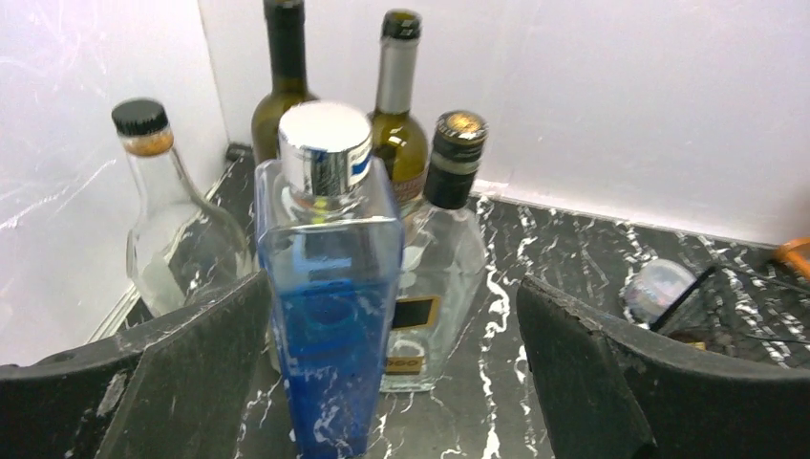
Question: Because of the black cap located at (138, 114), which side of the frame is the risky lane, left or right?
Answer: left

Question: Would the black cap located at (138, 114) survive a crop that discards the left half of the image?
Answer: no

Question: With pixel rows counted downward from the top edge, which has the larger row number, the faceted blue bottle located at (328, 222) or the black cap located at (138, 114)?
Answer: the faceted blue bottle

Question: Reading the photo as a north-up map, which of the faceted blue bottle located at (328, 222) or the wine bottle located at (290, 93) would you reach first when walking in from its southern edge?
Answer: the faceted blue bottle

